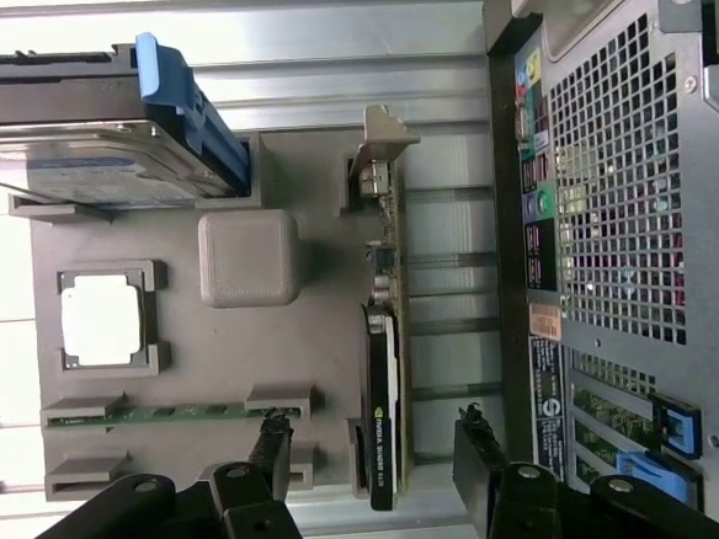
### camera to the surface at [611, 41] longer than camera to the surface at [304, 347]? Write 1 for yes and 0 for no.
0

### Work out how far the gpu at [379, 406] is from the camera's viewpoint. Report lengths in inches.
8.3

### Given the surface at [411, 151] and the surface at [161, 528], return the one farther from the camera.
surface at [411, 151]

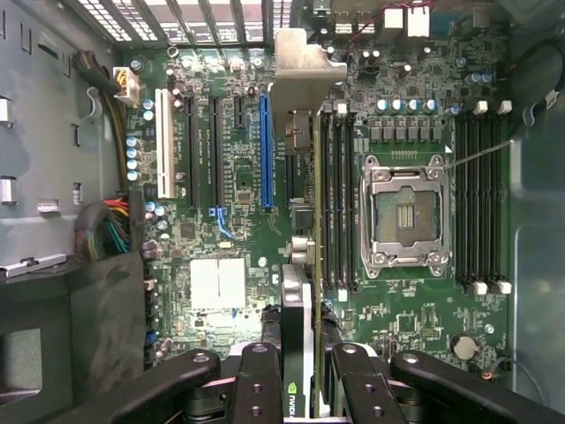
### Work out how far the open processor socket at [402, 216] is from the camera's viewpoint. Report lengths in inches.
11.5

### Given the surface at [553, 116] and the surface at [477, 347], return the one farther from the camera.
surface at [477, 347]

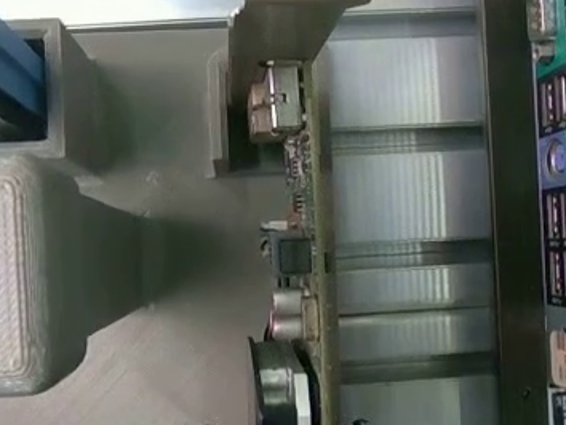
### Work out how far the surface at [488, 389] is from the camera's viewpoint. Report lengths in inches.
8.6

### Given the surface at [53, 43] and the surface at [135, 117], return the one farther from the camera.
surface at [135, 117]

